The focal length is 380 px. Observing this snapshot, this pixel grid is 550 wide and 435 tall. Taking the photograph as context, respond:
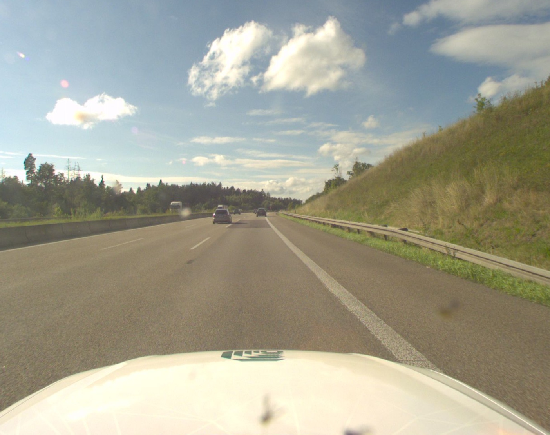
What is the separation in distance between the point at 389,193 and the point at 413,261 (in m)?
17.9

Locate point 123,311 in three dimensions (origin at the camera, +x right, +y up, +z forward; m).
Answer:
(-2.33, -1.40, 5.66)

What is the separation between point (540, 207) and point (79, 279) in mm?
13661

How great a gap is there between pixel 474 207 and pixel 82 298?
14.6 meters

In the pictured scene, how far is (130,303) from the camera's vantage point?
20.0 ft

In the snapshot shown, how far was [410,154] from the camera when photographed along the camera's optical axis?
123 feet

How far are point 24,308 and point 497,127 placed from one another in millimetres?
28544

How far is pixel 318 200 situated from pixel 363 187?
47.0 ft

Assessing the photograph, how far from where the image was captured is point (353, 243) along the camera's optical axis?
1621cm

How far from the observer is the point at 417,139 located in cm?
4005

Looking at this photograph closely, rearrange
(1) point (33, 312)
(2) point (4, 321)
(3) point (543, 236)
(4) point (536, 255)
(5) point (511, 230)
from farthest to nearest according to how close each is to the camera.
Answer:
(5) point (511, 230)
(3) point (543, 236)
(4) point (536, 255)
(1) point (33, 312)
(2) point (4, 321)

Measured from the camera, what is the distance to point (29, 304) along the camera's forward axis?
6023 millimetres

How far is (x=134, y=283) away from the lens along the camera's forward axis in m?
7.75

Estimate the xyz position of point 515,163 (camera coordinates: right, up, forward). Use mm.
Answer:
(11030, 2506, 18509)

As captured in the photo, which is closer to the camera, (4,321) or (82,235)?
(4,321)

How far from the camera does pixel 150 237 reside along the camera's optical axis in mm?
20607

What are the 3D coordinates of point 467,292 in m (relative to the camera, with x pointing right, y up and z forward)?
(3.33, -1.29, 7.01)

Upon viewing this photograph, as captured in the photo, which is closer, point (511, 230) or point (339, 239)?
point (511, 230)

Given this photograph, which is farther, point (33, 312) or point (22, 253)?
point (22, 253)

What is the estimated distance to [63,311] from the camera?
222 inches

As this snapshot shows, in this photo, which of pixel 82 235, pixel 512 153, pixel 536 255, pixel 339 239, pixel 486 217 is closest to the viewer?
pixel 536 255

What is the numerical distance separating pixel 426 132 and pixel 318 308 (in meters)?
39.0

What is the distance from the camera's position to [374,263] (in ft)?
34.6
